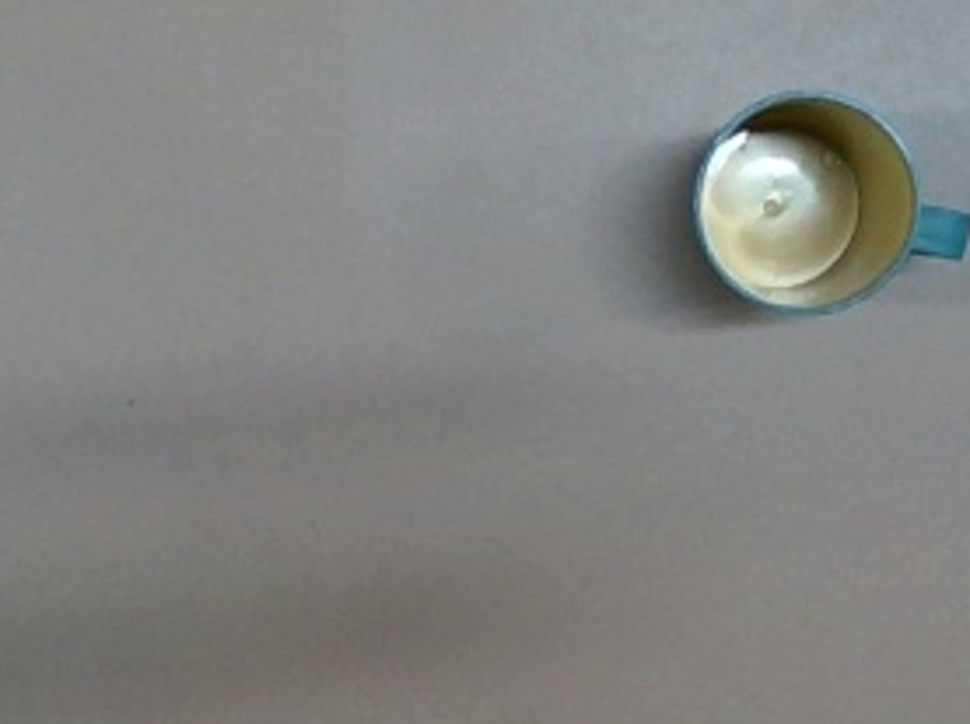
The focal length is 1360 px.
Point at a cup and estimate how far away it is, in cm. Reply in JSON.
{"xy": [807, 187], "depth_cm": 58.6}
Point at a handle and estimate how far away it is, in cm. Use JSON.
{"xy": [940, 232], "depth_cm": 55.8}
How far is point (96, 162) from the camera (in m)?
0.597
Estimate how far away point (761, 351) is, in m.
0.601
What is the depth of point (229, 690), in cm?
63.9
